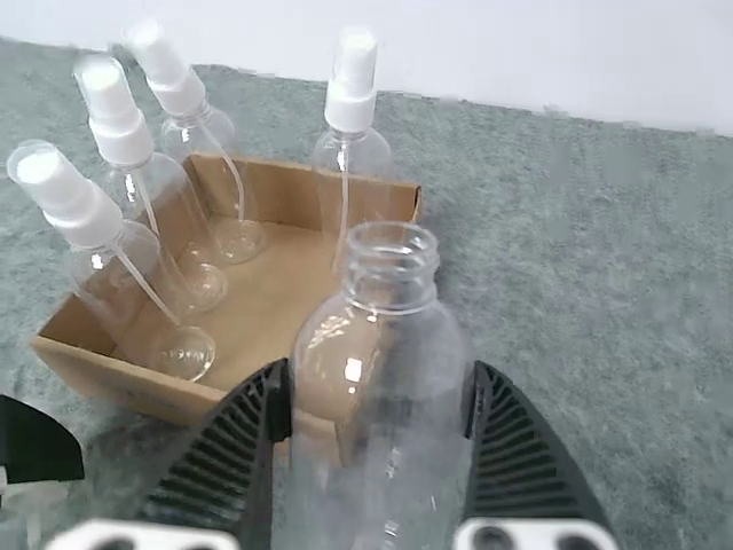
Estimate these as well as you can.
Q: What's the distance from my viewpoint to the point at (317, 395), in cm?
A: 12
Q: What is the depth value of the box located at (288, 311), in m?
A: 0.31
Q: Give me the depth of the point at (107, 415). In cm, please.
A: 27
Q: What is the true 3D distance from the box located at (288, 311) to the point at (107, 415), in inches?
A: 4
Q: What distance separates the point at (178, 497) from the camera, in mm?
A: 84
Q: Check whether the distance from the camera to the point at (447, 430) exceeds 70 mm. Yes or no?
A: yes
